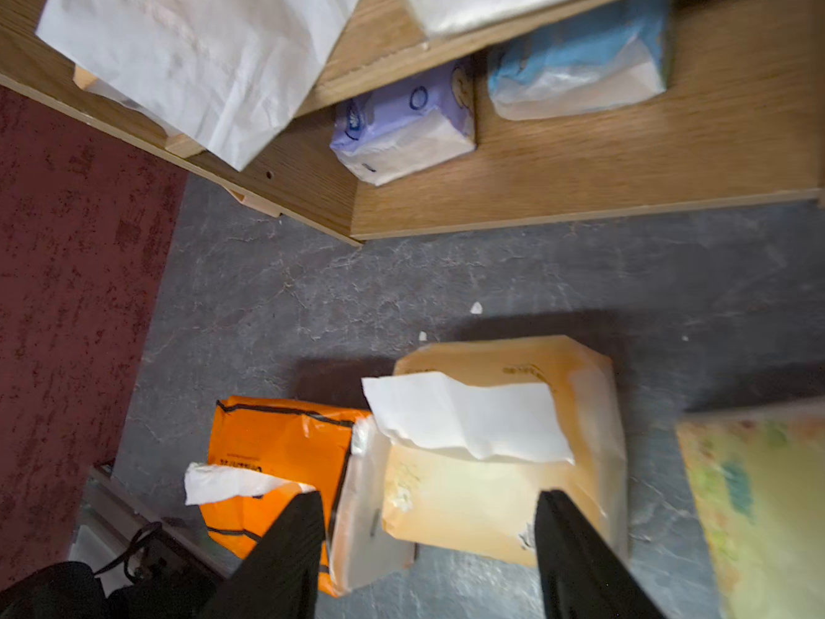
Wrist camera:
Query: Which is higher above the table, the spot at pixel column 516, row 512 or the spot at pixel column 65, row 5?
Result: The spot at pixel column 65, row 5.
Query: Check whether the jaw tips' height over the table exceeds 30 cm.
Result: No.
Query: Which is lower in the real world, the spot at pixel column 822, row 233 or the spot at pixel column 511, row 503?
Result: The spot at pixel column 822, row 233.
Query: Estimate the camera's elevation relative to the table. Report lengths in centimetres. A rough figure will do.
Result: About 26 cm.
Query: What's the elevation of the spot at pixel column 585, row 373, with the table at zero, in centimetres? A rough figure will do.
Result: About 4 cm.
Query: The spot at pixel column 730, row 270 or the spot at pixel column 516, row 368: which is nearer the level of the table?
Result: The spot at pixel column 730, row 270.
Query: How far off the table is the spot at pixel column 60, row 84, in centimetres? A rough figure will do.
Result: About 22 cm.
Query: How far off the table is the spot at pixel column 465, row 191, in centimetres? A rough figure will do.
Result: About 2 cm.
